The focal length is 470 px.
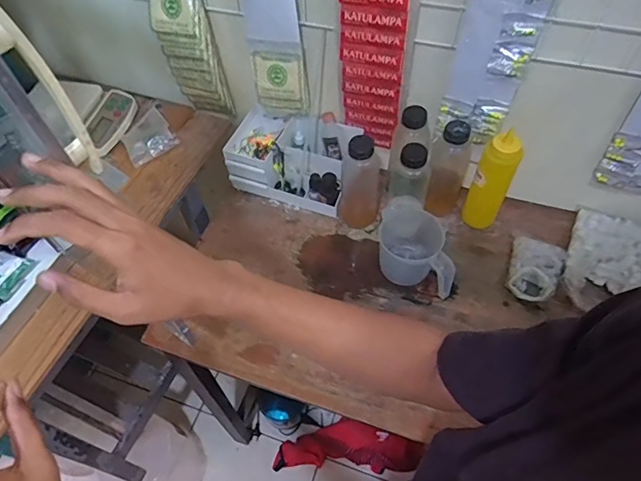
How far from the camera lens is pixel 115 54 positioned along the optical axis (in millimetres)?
955

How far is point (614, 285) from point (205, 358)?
0.657 meters

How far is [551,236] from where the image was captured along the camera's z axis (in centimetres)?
86.5

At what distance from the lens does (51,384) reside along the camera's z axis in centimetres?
109.1

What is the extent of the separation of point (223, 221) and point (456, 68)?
0.478 metres

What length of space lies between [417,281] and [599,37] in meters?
0.418

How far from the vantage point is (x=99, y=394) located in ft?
3.555

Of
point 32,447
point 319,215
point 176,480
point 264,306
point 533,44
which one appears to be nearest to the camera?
point 32,447

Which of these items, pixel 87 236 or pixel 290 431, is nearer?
pixel 87 236

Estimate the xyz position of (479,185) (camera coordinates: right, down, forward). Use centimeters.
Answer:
(25.9, -8.9, 79.7)

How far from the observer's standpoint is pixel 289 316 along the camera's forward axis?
1.254ft

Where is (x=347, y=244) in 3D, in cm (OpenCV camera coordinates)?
(4.7, 0.8, 87.1)

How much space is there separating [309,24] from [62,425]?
106.2cm

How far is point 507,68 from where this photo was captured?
2.252 ft

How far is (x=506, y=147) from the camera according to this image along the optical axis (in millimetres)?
742

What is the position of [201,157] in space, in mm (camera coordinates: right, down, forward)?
(-227, -156, 896)

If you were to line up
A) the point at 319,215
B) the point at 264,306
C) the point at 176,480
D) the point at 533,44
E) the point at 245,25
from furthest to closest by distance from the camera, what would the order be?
the point at 176,480 → the point at 319,215 → the point at 245,25 → the point at 533,44 → the point at 264,306

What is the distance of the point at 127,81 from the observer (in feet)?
3.310

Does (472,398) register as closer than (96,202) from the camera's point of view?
No

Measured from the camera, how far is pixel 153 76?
96.6cm

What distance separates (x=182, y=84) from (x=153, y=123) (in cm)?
9.1

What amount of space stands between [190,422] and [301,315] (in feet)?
3.842

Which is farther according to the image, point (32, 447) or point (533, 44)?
point (533, 44)
